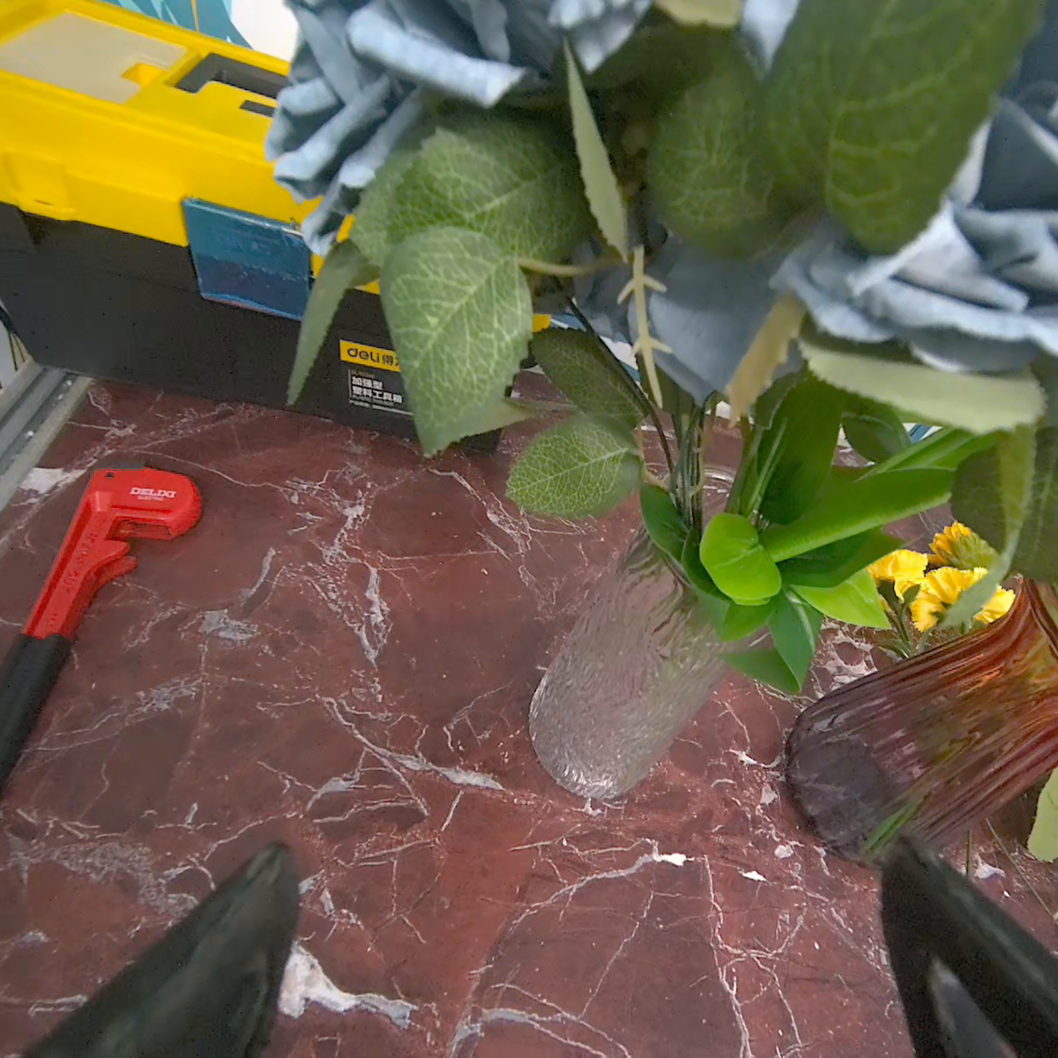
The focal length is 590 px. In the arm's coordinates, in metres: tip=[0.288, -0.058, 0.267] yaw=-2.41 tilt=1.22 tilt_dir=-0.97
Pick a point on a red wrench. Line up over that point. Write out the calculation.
Red wrench: pixel (93, 558)
Going straight down, the gripper lands at: (411, 1009)
Offset right in the picture ≈ -0.216 m
Offset up in the picture ≈ 0.186 m
Picture right, in the arm's axes = (cos(yaw), sin(yaw)) = (cos(-2.41), sin(-2.41)) = (-0.744, -0.668)
Picture up, in the arm's axes = (-sin(yaw), cos(yaw)) = (0.668, -0.744)
Move = offset right × picture right + offset up × picture up = -0.216 × (-0.744, -0.668) + 0.186 × (0.668, -0.744) = (0.285, 0.006) m
New position = tip + move = (0.288, -0.058) + (0.285, 0.006) = (0.573, -0.052) m
Length of the move = √(0.285² + 0.006²) = 0.285 m
Already lined up (within 0.02 m)? 0.285 ≥ 0.02, so no
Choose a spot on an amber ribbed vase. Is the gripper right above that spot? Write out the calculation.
Amber ribbed vase: pixel (1011, 713)
Going straight down, the gripper lands at: (411, 1009)
Offset right in the picture ≈ 0.240 m
Offset up in the picture ≈ 0.099 m
Picture right, in the arm's axes = (cos(yaw), sin(yaw)) = (cos(-2.41), sin(-2.41)) = (-0.744, -0.668)
Picture up, in the arm's axes = (-sin(yaw), cos(yaw)) = (0.668, -0.744)
Move = offset right × picture right + offset up × picture up = 0.240 × (-0.744, -0.668) + 0.099 × (0.668, -0.744) = (-0.112, -0.234) m
New position = tip + move = (0.288, -0.058) + (-0.112, -0.234) = (0.176, -0.292) m
Length of the move = √((-0.112)² + (-0.234)²) = 0.259 m
Lined up (within 0.02 m)? 0.259 ≥ 0.02, so no
